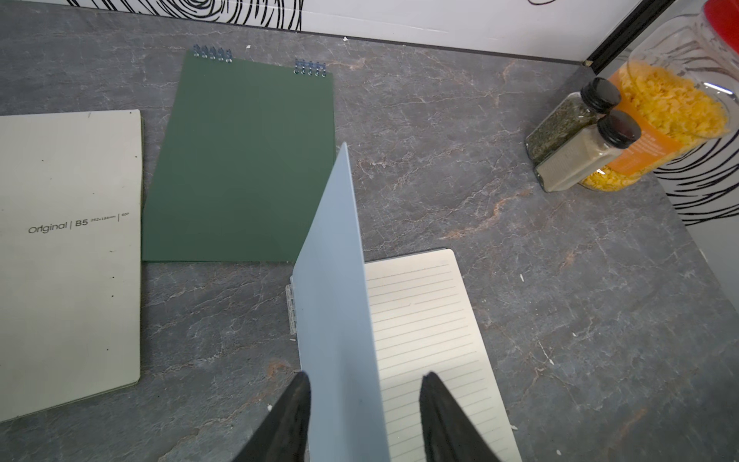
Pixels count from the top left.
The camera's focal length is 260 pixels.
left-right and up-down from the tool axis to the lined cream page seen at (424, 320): 6.1 cm to the right; 11.4 cm down
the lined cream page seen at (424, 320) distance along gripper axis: 14.4 cm
